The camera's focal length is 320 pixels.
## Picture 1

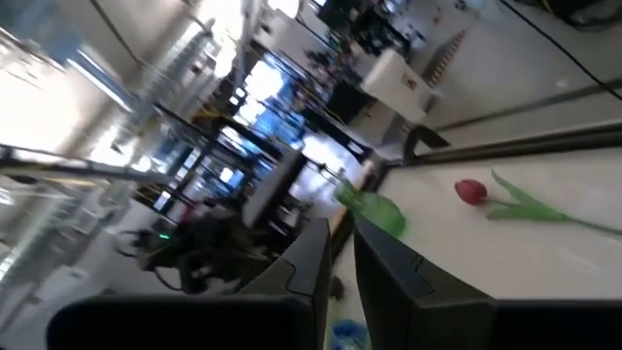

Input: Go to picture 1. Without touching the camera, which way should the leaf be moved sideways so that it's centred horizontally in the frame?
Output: left
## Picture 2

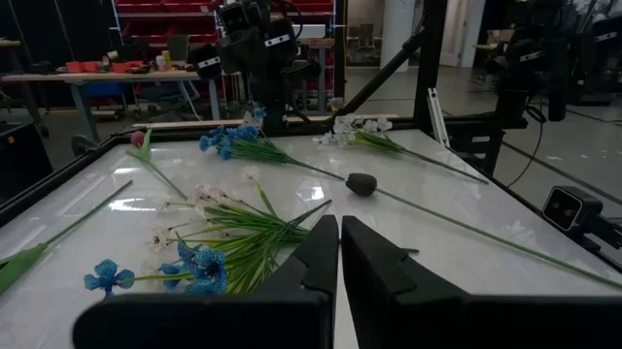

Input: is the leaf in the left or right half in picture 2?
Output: left
